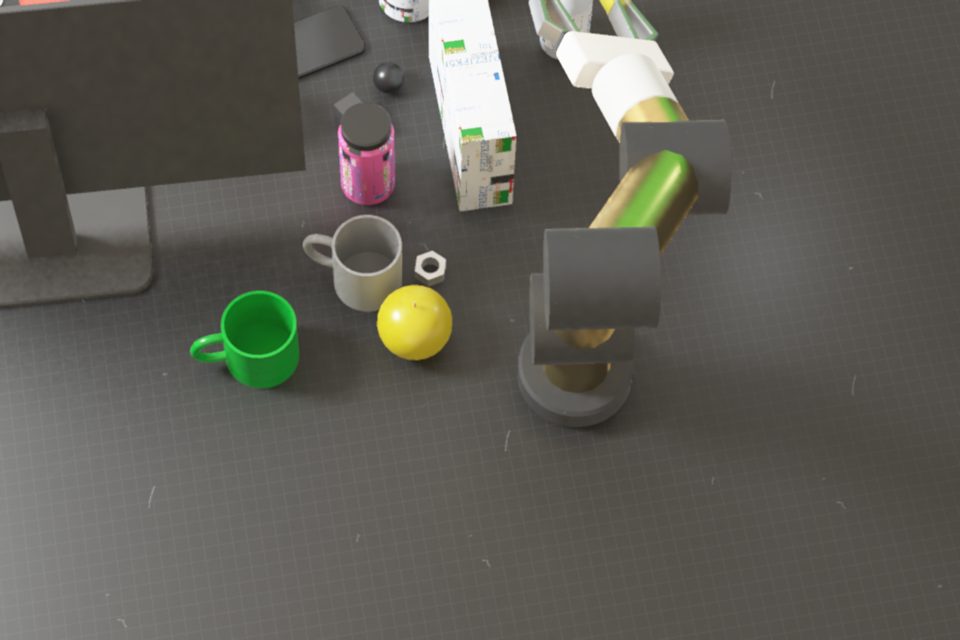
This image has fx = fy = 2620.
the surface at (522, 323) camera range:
2.92 metres
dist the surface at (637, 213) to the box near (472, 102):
0.40 metres
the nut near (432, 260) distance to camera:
2.94 metres
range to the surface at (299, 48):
3.07 metres
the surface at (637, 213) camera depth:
2.53 metres
